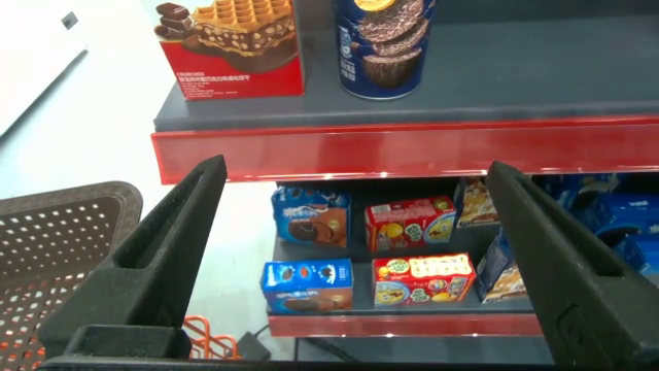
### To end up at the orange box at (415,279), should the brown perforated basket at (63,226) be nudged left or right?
right

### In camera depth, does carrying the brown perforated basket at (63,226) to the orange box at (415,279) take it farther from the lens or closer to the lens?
farther

